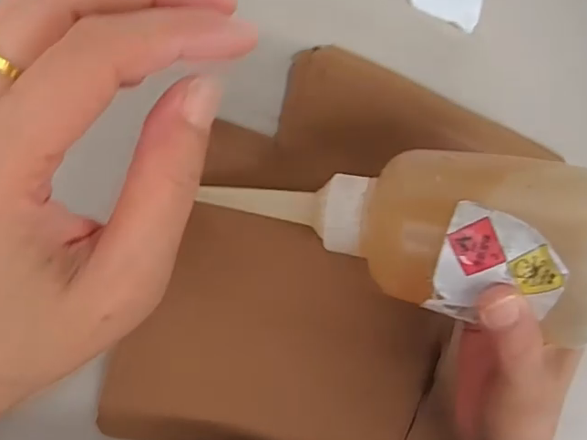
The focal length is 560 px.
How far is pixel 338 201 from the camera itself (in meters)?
0.209

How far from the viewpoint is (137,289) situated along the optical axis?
0.134 m

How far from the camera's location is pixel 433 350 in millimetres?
300

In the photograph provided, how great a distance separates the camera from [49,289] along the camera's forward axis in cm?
12.5

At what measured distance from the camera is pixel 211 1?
0.142 meters

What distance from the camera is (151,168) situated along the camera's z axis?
5.21 inches

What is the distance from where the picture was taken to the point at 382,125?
10.58 inches

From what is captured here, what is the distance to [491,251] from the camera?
0.584ft

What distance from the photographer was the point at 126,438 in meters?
0.234
